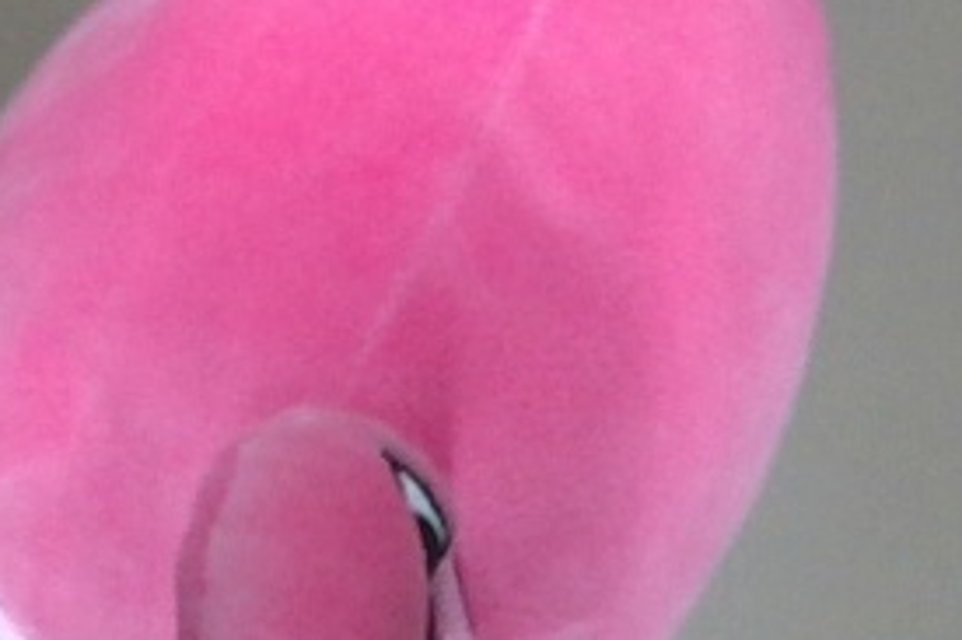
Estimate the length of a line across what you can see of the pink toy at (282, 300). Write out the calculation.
Real size ≈ 13.8 cm
Opposite edges: (23, 91), (679, 620)
Size in the image = √((679 - 23)² + (620 - 91)²) = 843 px
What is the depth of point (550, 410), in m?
0.199
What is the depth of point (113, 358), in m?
0.194
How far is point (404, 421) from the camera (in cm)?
19.4
